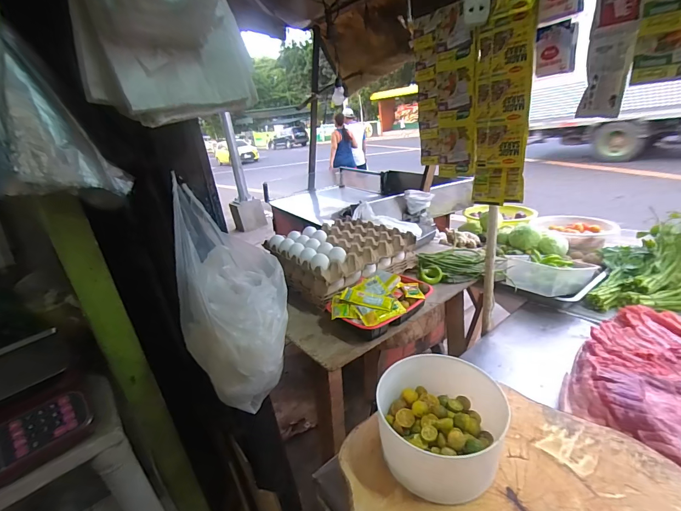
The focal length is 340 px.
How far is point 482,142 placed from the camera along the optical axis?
0.69 metres

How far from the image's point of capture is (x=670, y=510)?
392 millimetres

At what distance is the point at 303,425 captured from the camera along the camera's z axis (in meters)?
1.53

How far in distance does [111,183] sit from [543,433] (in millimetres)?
796

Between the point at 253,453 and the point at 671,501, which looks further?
the point at 253,453

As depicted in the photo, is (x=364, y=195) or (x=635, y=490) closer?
(x=635, y=490)

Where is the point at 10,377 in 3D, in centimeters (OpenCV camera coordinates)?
(-75.8, 28.0, 77.8)

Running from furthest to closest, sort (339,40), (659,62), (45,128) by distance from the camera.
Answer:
(339,40)
(45,128)
(659,62)

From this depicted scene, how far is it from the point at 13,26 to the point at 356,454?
88.2 centimetres

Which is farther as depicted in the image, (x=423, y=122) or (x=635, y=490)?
(x=423, y=122)

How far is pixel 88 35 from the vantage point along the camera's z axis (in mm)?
512

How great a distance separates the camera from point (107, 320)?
753 millimetres

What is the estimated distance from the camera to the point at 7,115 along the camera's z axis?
546 millimetres

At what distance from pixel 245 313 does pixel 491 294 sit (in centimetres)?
58.2

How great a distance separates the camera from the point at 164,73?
1.814 ft

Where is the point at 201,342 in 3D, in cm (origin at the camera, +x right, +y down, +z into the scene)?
(-26.7, 16.8, 65.0)

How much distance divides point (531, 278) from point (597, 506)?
572 mm

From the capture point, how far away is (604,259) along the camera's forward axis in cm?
102.8

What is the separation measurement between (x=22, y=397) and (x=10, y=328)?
382mm

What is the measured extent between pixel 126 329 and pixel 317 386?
47.6 cm

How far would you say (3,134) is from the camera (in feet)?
1.76

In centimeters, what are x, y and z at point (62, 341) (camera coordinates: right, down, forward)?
(-69.8, 21.7, 85.0)

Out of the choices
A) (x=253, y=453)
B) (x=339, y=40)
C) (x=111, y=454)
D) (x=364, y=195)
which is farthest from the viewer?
(x=364, y=195)
